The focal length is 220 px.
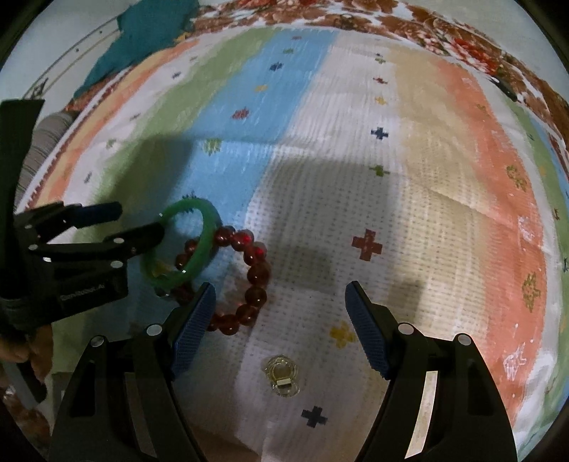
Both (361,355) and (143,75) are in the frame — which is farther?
(143,75)

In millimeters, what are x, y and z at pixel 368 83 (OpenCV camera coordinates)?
(104, -183, 208)

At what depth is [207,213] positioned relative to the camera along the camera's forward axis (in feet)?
0.489

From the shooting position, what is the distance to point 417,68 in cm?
22.9

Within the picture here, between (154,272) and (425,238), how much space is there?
0.203m

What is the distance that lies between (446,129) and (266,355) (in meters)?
0.270

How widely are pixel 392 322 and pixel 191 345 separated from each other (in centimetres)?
8.5

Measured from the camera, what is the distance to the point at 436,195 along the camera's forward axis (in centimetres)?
13.9

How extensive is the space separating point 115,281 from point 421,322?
17.8 centimetres

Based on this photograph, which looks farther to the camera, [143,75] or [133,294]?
[143,75]

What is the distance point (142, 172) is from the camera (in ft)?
0.621

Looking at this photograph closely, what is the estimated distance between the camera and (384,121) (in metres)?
0.178

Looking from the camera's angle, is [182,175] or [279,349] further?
[182,175]

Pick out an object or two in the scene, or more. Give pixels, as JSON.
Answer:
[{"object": "red bead bracelet", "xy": [256, 274]}]

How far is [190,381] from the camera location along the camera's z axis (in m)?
0.114

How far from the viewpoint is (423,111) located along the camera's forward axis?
0.598ft

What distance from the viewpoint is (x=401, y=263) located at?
0.126 meters

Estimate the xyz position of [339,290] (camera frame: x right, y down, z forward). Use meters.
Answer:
(0.033, 0.035, 0.126)
